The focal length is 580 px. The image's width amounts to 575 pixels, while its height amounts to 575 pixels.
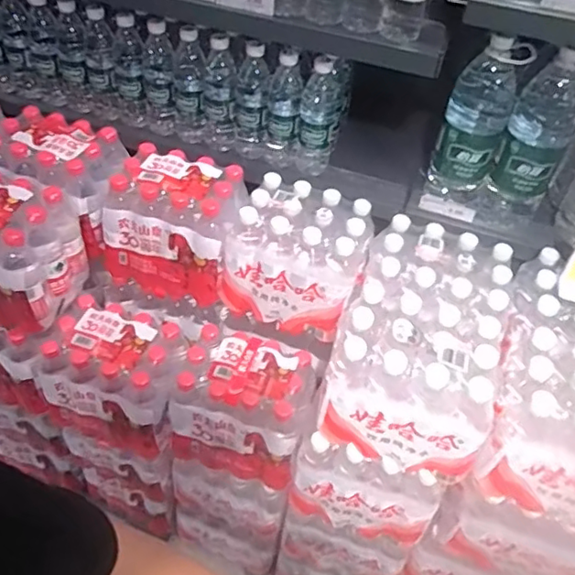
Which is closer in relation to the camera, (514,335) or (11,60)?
(514,335)

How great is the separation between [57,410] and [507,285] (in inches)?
34.28

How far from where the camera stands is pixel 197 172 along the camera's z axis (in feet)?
3.439

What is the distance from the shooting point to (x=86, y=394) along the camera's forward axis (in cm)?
105.3

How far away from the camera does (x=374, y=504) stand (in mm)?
1003

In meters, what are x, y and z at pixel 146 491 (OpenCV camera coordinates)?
(-0.300, 0.430, 1.258)

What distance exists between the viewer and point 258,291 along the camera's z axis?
3.468 feet

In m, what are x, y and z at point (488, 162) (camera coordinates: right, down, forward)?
(0.340, -0.212, 0.959)

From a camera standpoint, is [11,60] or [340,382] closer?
[340,382]

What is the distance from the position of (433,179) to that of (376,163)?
0.315 m

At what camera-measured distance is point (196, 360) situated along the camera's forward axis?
1.046 metres

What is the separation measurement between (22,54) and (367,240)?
757 millimetres

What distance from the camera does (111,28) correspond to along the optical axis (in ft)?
3.345

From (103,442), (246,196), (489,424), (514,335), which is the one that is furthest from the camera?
(103,442)

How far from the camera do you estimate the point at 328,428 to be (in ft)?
3.096

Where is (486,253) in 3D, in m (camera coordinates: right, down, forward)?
(0.352, -0.062, 1.012)

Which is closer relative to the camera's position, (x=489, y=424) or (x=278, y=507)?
(x=489, y=424)

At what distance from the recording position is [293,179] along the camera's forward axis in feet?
3.514

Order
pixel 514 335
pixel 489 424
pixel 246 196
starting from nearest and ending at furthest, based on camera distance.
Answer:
pixel 489 424
pixel 514 335
pixel 246 196

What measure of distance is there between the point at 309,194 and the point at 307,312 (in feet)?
0.707

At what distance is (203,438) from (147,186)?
462 mm

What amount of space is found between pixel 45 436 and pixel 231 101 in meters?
0.788

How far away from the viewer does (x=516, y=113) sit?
95.0 centimetres
